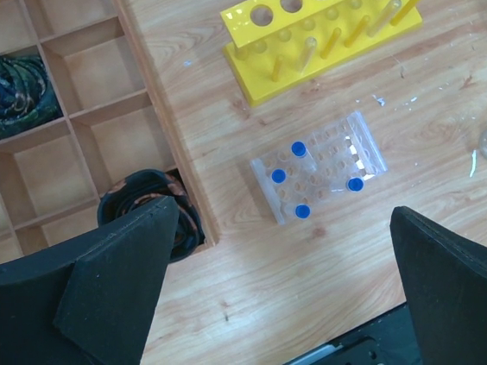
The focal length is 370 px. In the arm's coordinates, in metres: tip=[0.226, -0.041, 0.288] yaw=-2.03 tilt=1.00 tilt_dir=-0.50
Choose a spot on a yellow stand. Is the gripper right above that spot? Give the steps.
Yellow stand: pixel (257, 54)
Where the gripper would land: (265, 208)
Offset right in the picture: about -0.014 m
Offset up in the picture: about 0.175 m
Picture right, in the arm's axes = (cos(yaw), sin(yaw)) = (cos(-2.03), sin(-2.03)) = (-0.443, -0.896)
Picture up, in the arm's axes = (-sin(yaw), cos(yaw)) = (0.896, -0.443)
Move = offset right * picture right + offset up * picture up = -0.014 * (-0.443, -0.896) + 0.175 * (0.896, -0.443) = (0.163, -0.065) m
New position = tip + move = (0.226, -0.041) + (0.163, -0.065) = (0.389, -0.106) m
Length of the move = sqrt(0.163^2 + (-0.065)^2) = 0.175 m
Lined up (within 0.02 m)? 0.175 >= 0.02, so no
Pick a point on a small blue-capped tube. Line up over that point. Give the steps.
Small blue-capped tube: pixel (354, 184)
Where the gripper would land: (265, 208)
Offset right in the picture: about 0.081 m
Offset up in the picture: about 0.026 m
Picture right, in the arm's axes = (cos(yaw), sin(yaw)) = (cos(-2.03), sin(-2.03)) = (-0.443, -0.896)
Picture up, in the arm's axes = (-sin(yaw), cos(yaw)) = (0.896, -0.443)
Move = offset right * picture right + offset up * picture up = 0.081 * (-0.443, -0.896) + 0.026 * (0.896, -0.443) = (-0.013, -0.084) m
New position = tip + move = (0.226, -0.041) + (-0.013, -0.084) = (0.213, -0.125) m
Length of the move = sqrt((-0.013)^2 + (-0.084)^2) = 0.085 m
Lined up to begin with (within 0.02 m)? 0.085 >= 0.02, so no
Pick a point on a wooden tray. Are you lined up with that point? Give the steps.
Wooden tray: pixel (6, 200)
Where the gripper would land: (265, 208)
Offset right in the picture: about -0.253 m
Offset up in the picture: about 0.001 m
Picture right, in the arm's axes = (cos(yaw), sin(yaw)) = (cos(-2.03), sin(-2.03)) = (-0.443, -0.896)
Picture up, in the arm's axes = (-sin(yaw), cos(yaw)) = (0.896, -0.443)
Move = offset right * picture right + offset up * picture up = -0.253 * (-0.443, -0.896) + 0.001 * (0.896, -0.443) = (0.113, 0.226) m
New position = tip + move = (0.226, -0.041) + (0.113, 0.226) = (0.339, 0.185) m
Length of the move = sqrt(0.113^2 + 0.226^2) = 0.253 m
Lined up (within 0.02 m)? 0.253 >= 0.02, so no
